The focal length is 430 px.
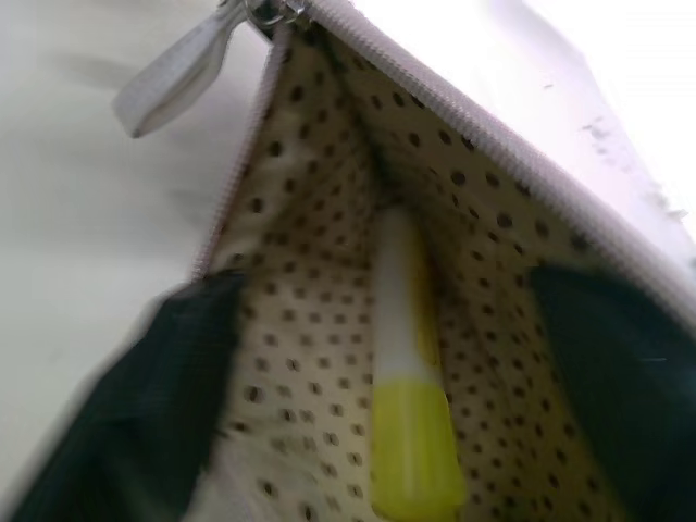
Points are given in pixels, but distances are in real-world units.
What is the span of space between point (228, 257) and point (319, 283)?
37mm

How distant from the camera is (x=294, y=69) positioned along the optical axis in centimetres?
9.4

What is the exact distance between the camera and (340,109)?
10.8 cm

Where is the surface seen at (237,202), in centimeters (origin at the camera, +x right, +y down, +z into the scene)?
(-2.5, -1.4, 10.0)

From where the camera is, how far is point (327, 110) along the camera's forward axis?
10.6 centimetres

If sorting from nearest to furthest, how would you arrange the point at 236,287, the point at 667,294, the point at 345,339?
the point at 667,294 → the point at 236,287 → the point at 345,339

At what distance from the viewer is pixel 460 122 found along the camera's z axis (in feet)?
0.251

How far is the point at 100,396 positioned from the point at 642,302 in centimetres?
8.4

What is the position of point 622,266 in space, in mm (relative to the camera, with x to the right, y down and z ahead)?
(46, 1, 70)

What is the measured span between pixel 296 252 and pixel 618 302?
0.079 meters

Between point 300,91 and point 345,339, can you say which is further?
point 345,339

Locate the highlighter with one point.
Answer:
(409, 436)

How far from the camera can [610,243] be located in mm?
71

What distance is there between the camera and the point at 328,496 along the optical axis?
11.8cm

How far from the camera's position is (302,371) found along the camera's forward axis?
0.126m

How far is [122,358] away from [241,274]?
0.130ft

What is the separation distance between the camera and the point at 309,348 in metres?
0.129

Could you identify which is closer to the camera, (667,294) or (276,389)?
(667,294)
